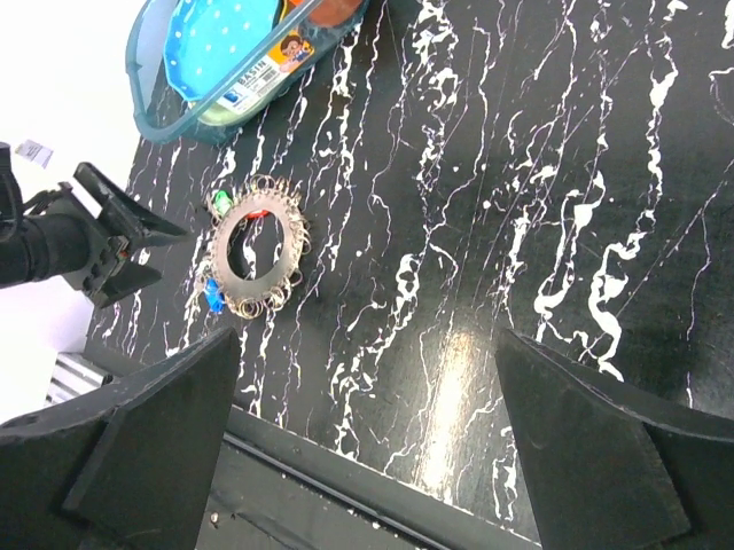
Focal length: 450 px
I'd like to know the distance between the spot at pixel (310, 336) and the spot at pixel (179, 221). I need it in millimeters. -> 292
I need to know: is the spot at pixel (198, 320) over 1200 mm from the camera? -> No.
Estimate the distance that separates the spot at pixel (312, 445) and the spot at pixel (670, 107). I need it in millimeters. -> 431
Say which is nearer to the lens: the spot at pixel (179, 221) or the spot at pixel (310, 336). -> spot at pixel (310, 336)
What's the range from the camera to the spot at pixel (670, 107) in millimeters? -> 336
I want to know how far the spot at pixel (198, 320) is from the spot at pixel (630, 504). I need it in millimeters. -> 562
